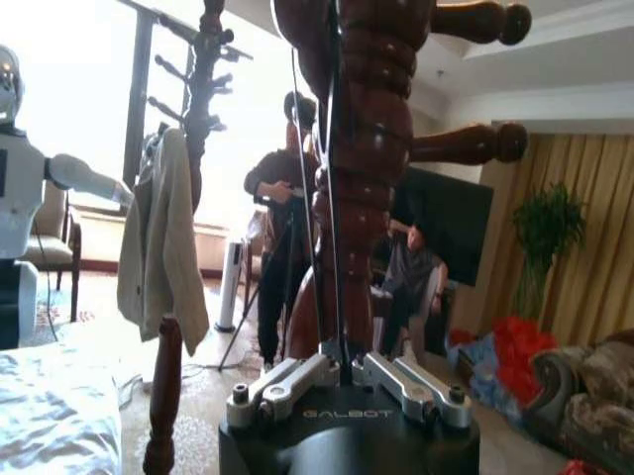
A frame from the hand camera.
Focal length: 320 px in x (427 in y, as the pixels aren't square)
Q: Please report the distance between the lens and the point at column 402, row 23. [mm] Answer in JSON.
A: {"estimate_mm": 274}
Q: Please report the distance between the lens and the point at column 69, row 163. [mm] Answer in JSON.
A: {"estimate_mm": 1404}
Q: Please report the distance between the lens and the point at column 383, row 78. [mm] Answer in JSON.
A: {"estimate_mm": 278}
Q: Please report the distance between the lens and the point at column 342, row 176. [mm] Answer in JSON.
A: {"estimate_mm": 288}
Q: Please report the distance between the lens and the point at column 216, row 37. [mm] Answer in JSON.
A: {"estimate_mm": 1006}
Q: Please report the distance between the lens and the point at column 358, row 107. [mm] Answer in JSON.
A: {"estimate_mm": 277}
